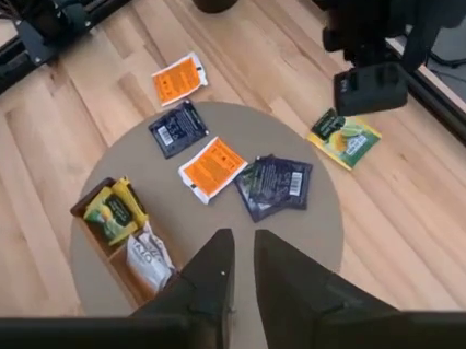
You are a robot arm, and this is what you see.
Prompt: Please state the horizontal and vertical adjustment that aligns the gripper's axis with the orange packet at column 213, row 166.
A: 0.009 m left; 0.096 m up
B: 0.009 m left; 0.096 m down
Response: B

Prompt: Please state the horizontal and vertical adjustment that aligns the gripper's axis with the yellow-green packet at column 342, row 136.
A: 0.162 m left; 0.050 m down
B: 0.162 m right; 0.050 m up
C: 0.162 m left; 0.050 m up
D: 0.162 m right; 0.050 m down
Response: D

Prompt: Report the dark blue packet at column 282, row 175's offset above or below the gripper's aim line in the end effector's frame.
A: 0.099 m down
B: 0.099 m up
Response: A

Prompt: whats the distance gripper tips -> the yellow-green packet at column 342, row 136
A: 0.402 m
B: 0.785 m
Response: A

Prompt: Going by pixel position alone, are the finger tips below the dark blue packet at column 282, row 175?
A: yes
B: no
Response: A

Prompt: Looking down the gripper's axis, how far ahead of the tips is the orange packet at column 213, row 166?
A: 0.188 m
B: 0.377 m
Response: B

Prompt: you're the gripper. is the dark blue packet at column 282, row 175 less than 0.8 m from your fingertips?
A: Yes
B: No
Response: A

